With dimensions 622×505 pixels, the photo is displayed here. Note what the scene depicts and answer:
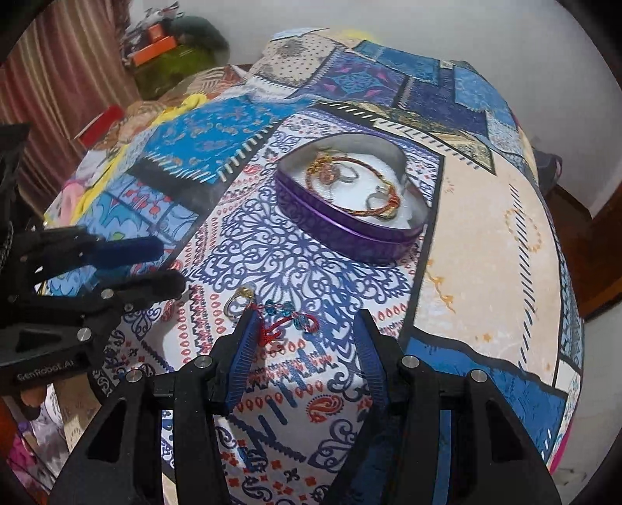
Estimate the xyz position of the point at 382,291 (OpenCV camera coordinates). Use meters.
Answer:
(0.046, 0.020, 0.132)

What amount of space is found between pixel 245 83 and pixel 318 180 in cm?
50.6

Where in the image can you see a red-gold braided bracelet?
[392, 203]

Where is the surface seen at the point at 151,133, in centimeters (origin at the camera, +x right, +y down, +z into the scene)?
(-24.2, -19.8, 29.1)

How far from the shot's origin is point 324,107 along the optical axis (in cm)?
23.8

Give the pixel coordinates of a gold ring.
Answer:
(239, 299)

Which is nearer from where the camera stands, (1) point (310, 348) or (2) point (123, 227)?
(1) point (310, 348)

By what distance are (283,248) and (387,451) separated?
128mm

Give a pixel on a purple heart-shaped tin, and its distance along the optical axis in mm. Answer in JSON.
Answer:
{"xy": [338, 237], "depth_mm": 138}

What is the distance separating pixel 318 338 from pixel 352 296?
30mm

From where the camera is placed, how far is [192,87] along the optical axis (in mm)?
806

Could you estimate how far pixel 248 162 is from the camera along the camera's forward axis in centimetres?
20.9

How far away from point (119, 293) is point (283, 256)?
0.097 m

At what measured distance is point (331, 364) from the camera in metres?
0.108

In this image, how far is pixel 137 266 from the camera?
15.3 cm

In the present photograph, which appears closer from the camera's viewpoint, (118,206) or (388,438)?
(388,438)

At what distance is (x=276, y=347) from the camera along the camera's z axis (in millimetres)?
116

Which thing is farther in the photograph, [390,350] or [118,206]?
[118,206]

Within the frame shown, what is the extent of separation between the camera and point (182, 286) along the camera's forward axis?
0.125 meters

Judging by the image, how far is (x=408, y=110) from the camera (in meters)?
0.349
